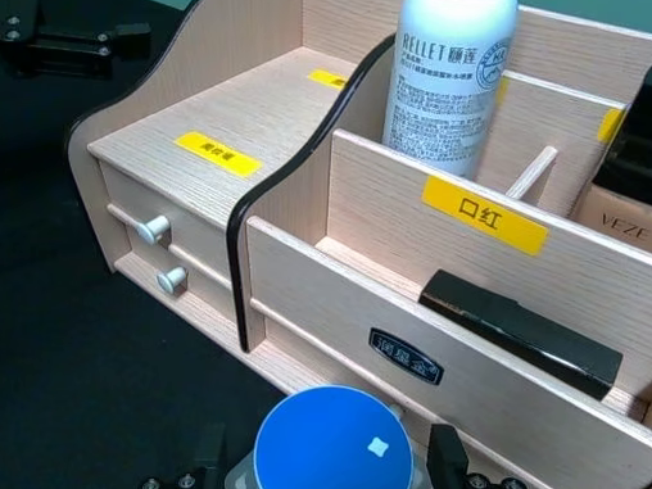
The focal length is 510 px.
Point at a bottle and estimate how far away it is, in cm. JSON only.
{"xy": [457, 18], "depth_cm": 17.8}
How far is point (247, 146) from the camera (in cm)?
26.0
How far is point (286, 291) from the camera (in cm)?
21.4
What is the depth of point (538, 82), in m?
0.217
